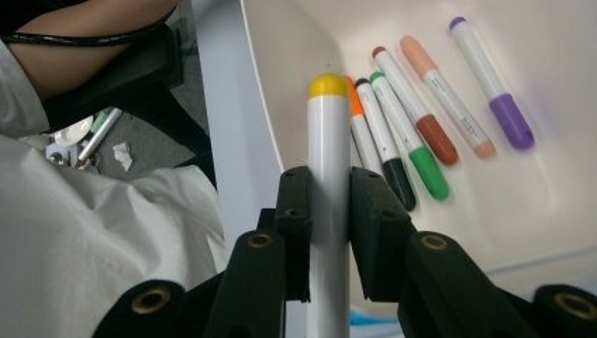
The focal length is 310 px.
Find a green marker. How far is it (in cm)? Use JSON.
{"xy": [420, 154], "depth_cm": 25.8}
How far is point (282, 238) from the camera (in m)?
0.070
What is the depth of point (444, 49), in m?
0.284
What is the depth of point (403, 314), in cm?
7.4
